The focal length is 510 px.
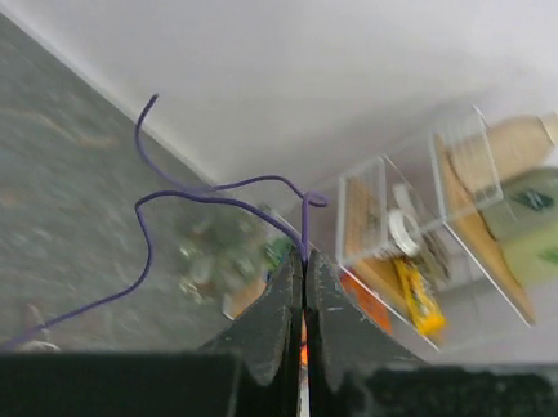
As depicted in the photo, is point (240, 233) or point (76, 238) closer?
point (76, 238)

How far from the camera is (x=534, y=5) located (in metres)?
0.689

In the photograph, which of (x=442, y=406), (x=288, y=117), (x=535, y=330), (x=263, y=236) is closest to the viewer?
(x=442, y=406)

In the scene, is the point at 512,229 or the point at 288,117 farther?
the point at 288,117

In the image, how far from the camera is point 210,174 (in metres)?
0.974

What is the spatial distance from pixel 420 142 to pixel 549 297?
1.591 ft

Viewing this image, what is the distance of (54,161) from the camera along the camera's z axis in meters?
0.720

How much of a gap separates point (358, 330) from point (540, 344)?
1060 mm

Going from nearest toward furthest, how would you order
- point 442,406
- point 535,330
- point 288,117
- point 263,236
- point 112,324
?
1. point 442,406
2. point 112,324
3. point 263,236
4. point 288,117
5. point 535,330

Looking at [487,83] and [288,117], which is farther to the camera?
[288,117]

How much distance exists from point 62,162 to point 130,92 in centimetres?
19.6

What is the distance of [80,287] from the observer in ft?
2.214

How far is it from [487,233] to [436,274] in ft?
0.486

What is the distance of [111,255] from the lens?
731 millimetres

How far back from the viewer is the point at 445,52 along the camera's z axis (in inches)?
29.75

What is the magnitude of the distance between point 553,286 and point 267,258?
2.216ft

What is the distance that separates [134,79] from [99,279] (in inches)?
13.46

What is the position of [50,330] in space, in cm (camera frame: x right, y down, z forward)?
(-27.2, 14.6, 62.3)

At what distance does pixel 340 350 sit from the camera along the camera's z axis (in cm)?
8.0

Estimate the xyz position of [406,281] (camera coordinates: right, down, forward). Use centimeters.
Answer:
(21.1, 12.0, 82.2)

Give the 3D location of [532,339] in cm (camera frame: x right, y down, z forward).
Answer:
(51.9, 26.8, 99.9)

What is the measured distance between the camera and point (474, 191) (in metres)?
0.760

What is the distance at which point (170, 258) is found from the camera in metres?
0.812
